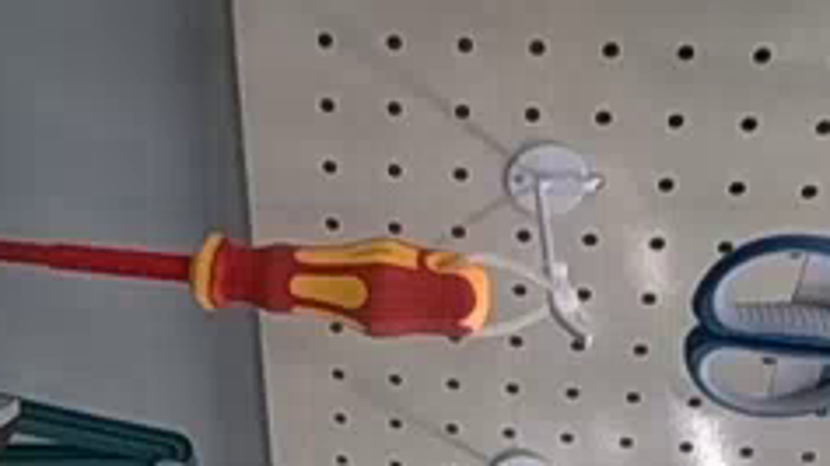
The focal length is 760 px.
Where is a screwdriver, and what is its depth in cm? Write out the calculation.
Position in the image: (383, 285)
Edges: (212, 310), (214, 236)
Span in the image = √((214 - 212)² + (310 - 236)²) = 74 px
Physical span ≈ 2.5 cm
Depth = focal length · physical span / span in the image = 760 · 2.5 / 74 = 25.7 cm
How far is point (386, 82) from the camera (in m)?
0.318
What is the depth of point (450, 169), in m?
0.329
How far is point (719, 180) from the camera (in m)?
0.315
